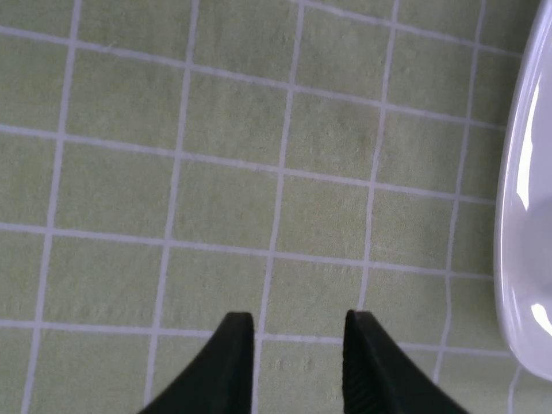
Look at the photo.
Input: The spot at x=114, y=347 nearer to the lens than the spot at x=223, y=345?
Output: No.
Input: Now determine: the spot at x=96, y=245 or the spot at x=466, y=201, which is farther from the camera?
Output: The spot at x=466, y=201.
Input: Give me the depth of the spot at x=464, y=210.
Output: 26.6cm.
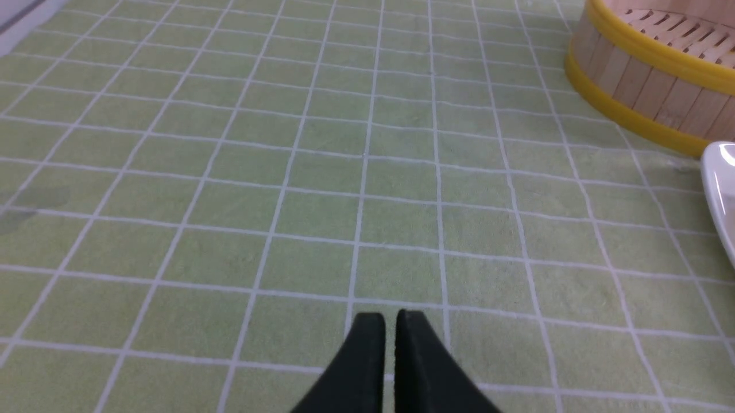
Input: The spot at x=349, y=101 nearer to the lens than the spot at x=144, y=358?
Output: No.
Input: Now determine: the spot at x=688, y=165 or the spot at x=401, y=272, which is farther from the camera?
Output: The spot at x=688, y=165.
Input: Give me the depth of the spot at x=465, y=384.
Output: 8.4cm.
